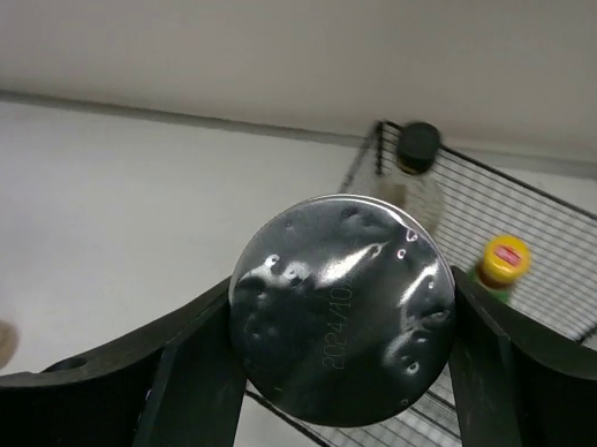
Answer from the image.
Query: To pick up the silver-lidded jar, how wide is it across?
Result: 5.5 centimeters
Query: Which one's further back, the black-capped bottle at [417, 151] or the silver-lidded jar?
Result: the black-capped bottle
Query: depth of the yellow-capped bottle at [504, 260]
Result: 31.8 centimeters
